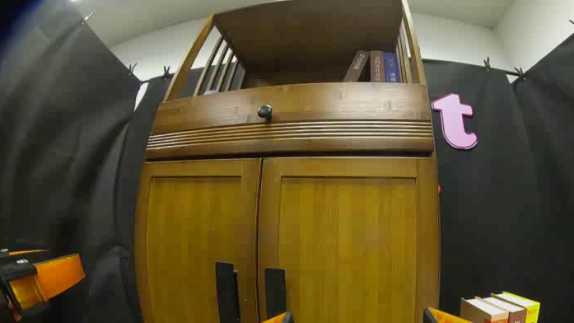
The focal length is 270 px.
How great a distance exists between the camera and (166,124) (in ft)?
1.848

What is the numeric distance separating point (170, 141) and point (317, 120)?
1.048 feet

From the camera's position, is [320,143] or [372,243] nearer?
[372,243]

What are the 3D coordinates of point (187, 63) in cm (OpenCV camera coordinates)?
(-30.4, -32.2, 68.3)

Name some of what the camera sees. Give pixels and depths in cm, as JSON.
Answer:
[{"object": "shoe cabinet", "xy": [290, 127], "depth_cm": 47.9}]

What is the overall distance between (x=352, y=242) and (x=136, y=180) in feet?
4.033

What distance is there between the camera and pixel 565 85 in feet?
1.950

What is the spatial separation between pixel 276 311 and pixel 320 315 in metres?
0.072

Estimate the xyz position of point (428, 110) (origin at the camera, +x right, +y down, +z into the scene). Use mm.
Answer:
(249, -112, 422)

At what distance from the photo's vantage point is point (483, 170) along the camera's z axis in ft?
2.712

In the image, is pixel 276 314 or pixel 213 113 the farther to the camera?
pixel 213 113

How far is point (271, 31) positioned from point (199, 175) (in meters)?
0.637

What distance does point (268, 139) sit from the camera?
18.97 inches

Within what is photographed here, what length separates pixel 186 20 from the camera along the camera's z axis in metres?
2.185

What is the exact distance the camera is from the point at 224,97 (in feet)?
1.804

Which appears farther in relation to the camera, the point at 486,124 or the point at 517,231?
the point at 486,124

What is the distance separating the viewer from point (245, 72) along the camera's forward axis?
1089 mm

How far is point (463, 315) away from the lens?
426 mm
